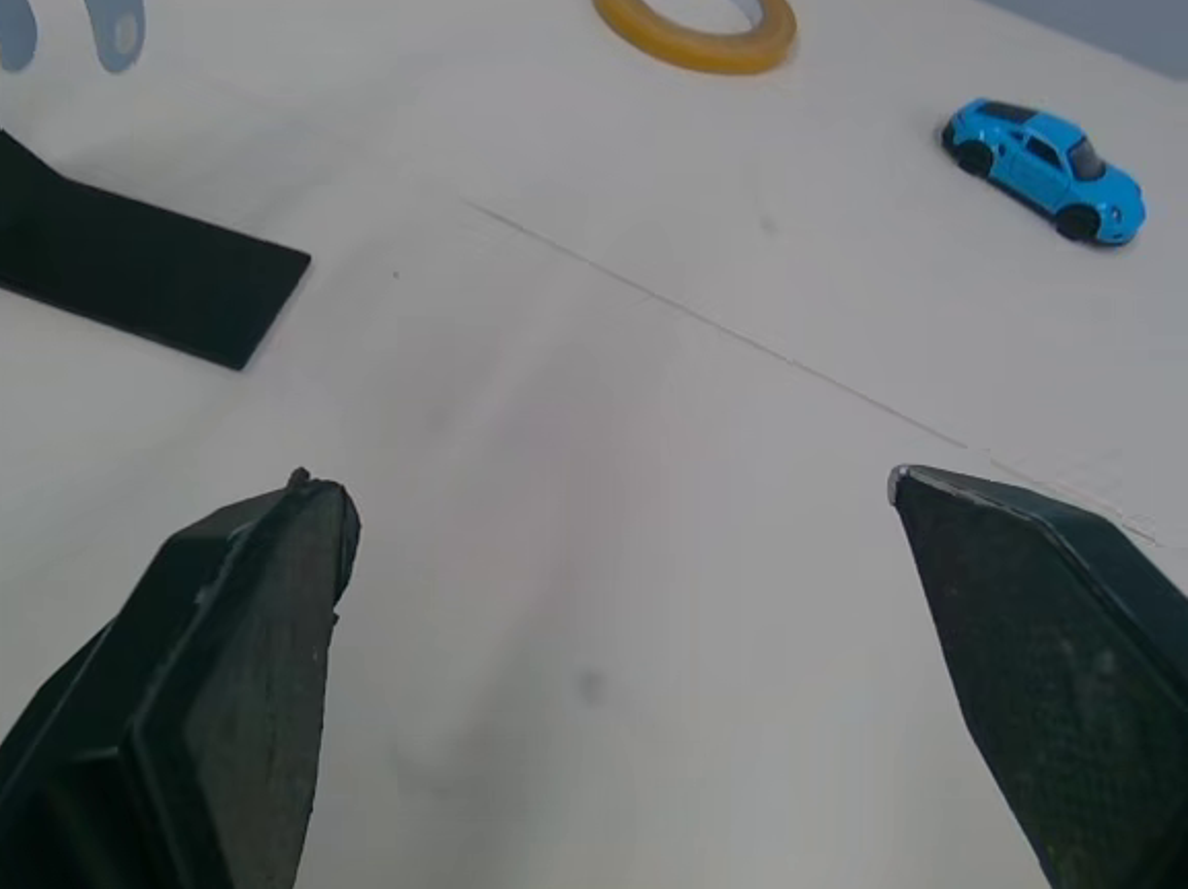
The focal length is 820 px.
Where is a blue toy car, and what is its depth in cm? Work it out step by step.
Position in the image: (1030, 153)
Opposite edges: (962, 109), (1139, 226)
Size in pixels = sqrt((1139 - 962)^2 + (226 - 109)^2) = 212 px
Actual size ≈ 9.9 cm
Depth = focal length * actual size / size in pixels = 820 * 9.9 / 212 = 38.3 cm
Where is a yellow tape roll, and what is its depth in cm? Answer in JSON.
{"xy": [756, 50], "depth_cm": 42.4}
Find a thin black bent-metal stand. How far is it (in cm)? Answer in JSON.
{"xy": [173, 280], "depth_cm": 27.1}
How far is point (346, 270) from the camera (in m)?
0.292
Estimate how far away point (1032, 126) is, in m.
0.391
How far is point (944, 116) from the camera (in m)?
0.438
